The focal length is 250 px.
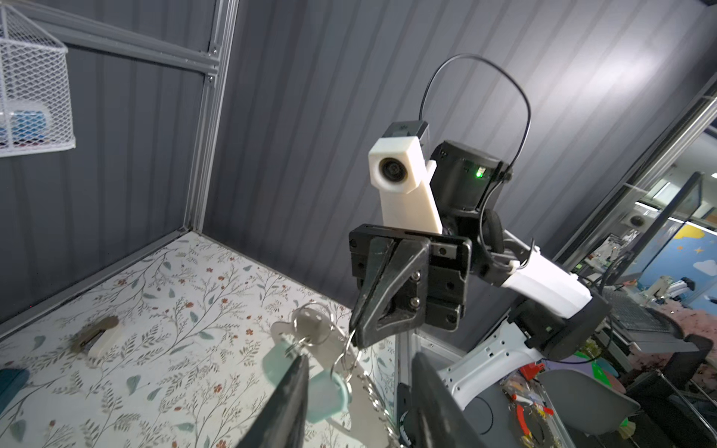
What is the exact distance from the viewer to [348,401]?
135 mm

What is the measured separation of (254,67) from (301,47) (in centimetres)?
13.4

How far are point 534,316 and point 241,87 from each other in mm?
792

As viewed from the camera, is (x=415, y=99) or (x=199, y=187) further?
(x=199, y=187)

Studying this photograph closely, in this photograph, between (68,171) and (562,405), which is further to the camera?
(562,405)

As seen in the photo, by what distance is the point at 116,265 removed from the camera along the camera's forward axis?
0.597m

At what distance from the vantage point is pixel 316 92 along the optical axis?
0.625m

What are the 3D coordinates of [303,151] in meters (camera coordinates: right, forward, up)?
(-0.149, 0.686, 0.184)

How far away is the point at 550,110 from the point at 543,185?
163 millimetres

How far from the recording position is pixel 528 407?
75.4cm

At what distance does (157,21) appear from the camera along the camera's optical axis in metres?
0.467

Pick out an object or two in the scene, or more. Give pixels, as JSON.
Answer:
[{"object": "plate", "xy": [364, 411]}]

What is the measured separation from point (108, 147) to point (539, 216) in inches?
38.37

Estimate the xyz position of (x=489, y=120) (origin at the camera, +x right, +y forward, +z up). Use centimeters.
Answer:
(30.6, 59.0, 22.8)

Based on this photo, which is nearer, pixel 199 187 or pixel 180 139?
pixel 180 139

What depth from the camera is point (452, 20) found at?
0.531 meters

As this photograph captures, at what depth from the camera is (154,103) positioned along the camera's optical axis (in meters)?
0.531

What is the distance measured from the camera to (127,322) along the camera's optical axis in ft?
1.651
